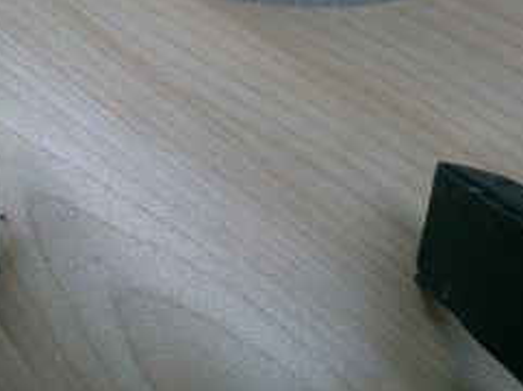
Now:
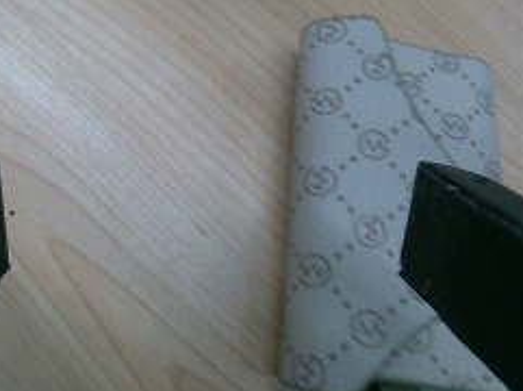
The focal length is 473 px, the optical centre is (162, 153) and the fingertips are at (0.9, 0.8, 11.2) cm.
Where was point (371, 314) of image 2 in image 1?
out of view
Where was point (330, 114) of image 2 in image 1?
out of view
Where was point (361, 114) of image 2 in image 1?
out of view
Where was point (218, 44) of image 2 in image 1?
[451, 118]
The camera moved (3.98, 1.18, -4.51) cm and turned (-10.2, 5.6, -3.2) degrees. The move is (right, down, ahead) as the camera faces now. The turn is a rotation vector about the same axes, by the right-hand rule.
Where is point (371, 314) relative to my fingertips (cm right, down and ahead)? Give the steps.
Same point in image 1: out of view, so can't triangulate
Depth by eye: about 11.3 cm
Right of the camera = (x - centre x) * depth / focal length = (371 - 162) * 11.3 / 473 = 5.0 cm
Down from the camera = (y - centre y) * depth / focal length = (314 - 153) * 11.3 / 473 = 3.8 cm
From the fingertips = (right, down, depth) - fingertips = (5.0, 3.8, 11.3) - (0.9, 0.8, 11.2) = (4.1, 3.0, 0.1) cm
Between the fingers? no
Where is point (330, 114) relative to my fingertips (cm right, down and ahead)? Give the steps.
Same point in image 1: out of view, so can't triangulate
Depth by eye: about 13.2 cm
Right of the camera = (x - centre x) * depth / focal length = (330 - 162) * 13.2 / 473 = 4.7 cm
Down from the camera = (y - centre y) * depth / focal length = (114 - 153) * 13.2 / 473 = -1.1 cm
From the fingertips = (right, down, depth) - fingertips = (4.7, -1.1, 13.2) - (0.9, 0.8, 11.2) = (3.8, -1.9, 2.0) cm
Between the fingers? no
